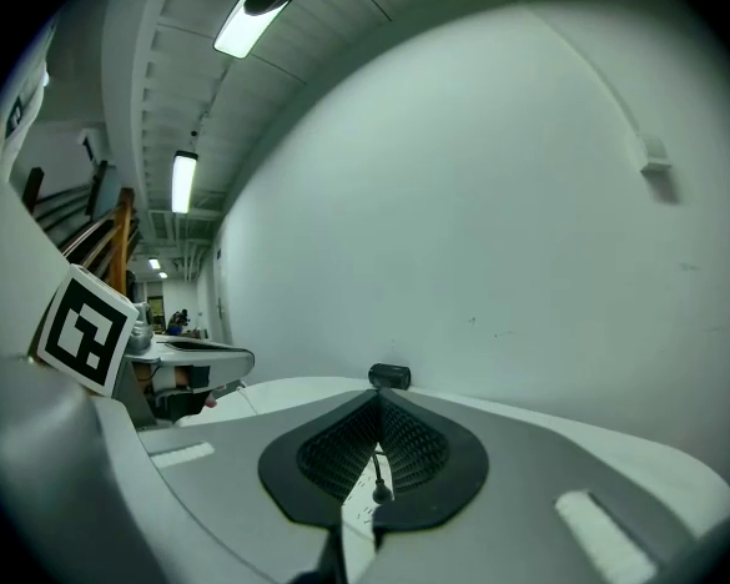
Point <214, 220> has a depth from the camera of 262.8 centimeters.
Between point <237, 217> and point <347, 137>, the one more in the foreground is point <347, 137>.
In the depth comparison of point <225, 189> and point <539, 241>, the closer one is point <539, 241>.
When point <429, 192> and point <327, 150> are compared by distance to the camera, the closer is point <429, 192>.
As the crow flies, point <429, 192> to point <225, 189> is 307.7 centimeters.
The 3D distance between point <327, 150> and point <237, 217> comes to 150.8 centimeters.
